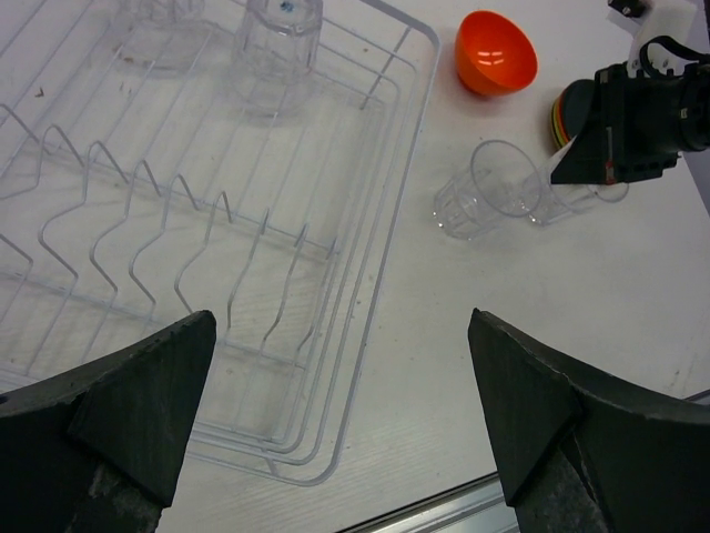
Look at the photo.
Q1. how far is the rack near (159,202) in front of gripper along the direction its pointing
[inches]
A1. 8.7 in forward.

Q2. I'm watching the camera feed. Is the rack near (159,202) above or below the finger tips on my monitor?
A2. The rack near (159,202) appears above the finger tips in the 2D image.

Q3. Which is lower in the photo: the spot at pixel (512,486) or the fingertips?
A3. The spot at pixel (512,486) is lower in the photo.

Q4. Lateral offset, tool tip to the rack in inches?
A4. Maybe 6.8 in to the left.

